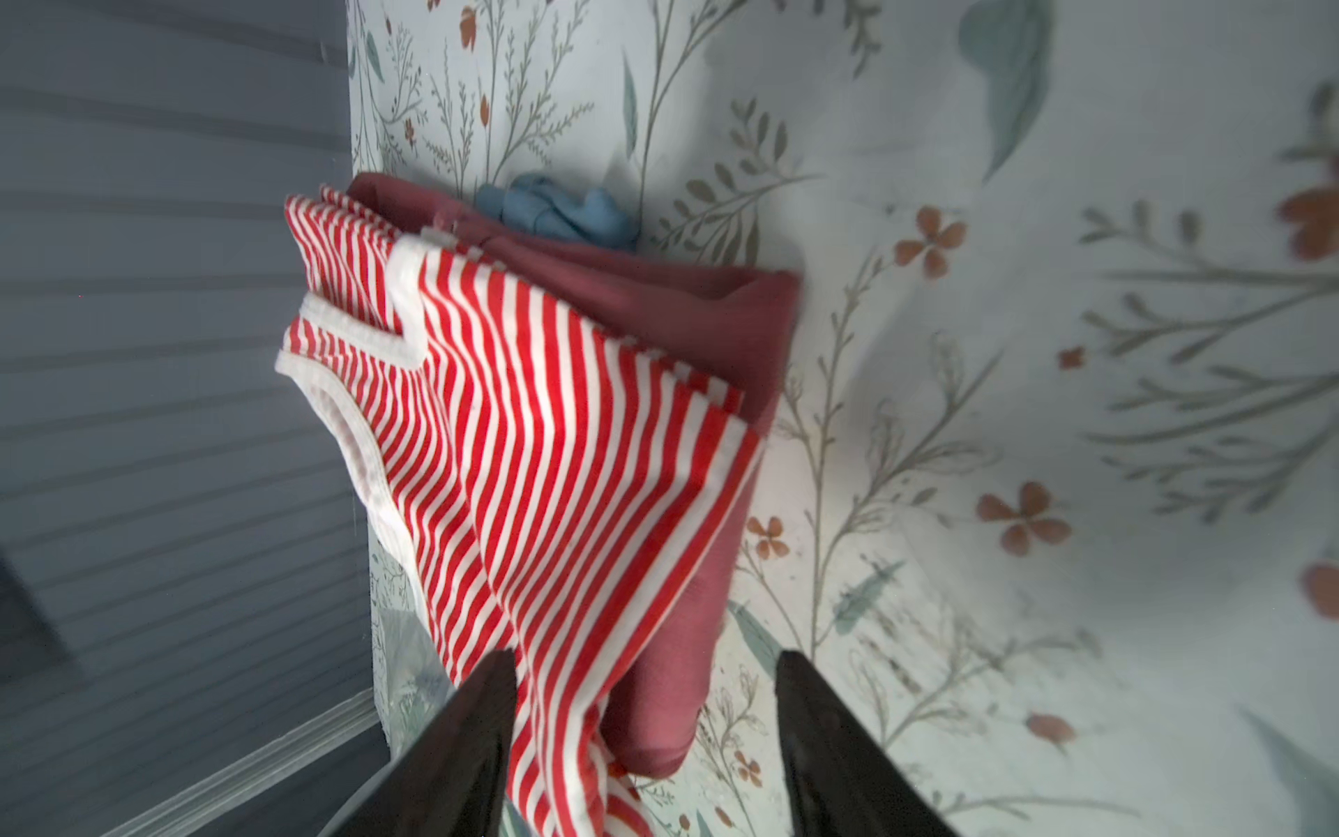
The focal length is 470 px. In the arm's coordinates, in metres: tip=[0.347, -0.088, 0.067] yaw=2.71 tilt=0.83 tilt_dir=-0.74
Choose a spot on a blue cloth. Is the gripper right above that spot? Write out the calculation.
Blue cloth: pixel (558, 206)
Going straight down, the gripper lands at: (800, 565)
Offset right in the image ≈ -0.077 m
Offset up in the image ≈ 0.096 m
Image right, in the arm's axes = (cos(yaw), sin(yaw)) = (cos(2.71), sin(2.71)) = (-0.908, 0.418)
Image up, in the arm's axes = (-sin(yaw), cos(yaw)) = (-0.418, -0.908)
Move = offset right · image right + offset up · image up = -0.077 · (-0.908, 0.418) + 0.096 · (-0.418, -0.908) = (0.030, -0.119) m
Target = tip + move = (0.347, -0.088) + (0.030, -0.119) = (0.377, -0.207) m
Distance to move = √(0.030² + (-0.119)²) = 0.123 m
Lined up (within 0.02 m)? 0.123 ≥ 0.02, so no
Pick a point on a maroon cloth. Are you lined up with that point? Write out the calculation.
Maroon cloth: pixel (689, 326)
Going straight down, the gripper lands at: (800, 565)
Offset right in the image ≈ -0.018 m
Offset up in the image ≈ 0.063 m
Image right, in the arm's axes = (cos(yaw), sin(yaw)) = (cos(2.71), sin(2.71)) = (-0.908, 0.418)
Image up, in the arm's axes = (-sin(yaw), cos(yaw)) = (-0.418, -0.908)
Move = offset right · image right + offset up · image up = -0.018 · (-0.908, 0.418) + 0.063 · (-0.418, -0.908) = (-0.010, -0.065) m
Target = tip + move = (0.347, -0.088) + (-0.010, -0.065) = (0.337, -0.153) m
Distance to move = √((-0.010)² + (-0.065)²) = 0.066 m
Lined up (within 0.02 m)? 0.066 ≥ 0.02, so no
